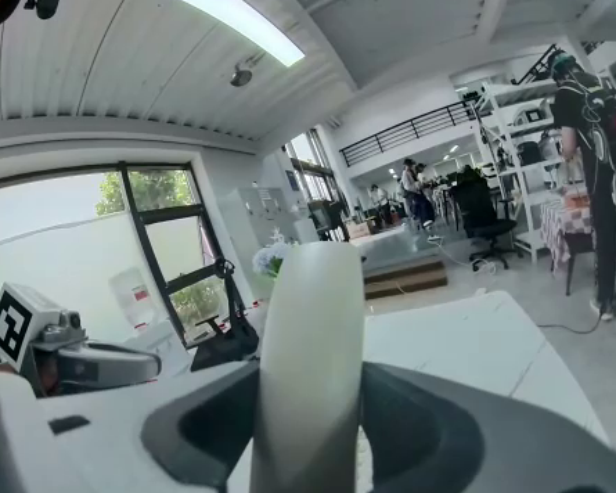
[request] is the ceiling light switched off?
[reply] No, the ceiling light is on.
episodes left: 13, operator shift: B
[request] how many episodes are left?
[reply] 13 episodes
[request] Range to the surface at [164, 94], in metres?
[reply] 1.64 meters
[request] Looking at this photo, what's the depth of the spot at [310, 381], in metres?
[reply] 0.07 meters
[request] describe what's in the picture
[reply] A wide-angle view of a bright white workspace with a pale rounded object between dark gripper fingers, a white table, windows on the left, and people, shelves and a black office chair on the right.
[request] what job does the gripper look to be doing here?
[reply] It seems to be holding a pale, smooth, rounded object above a white table.
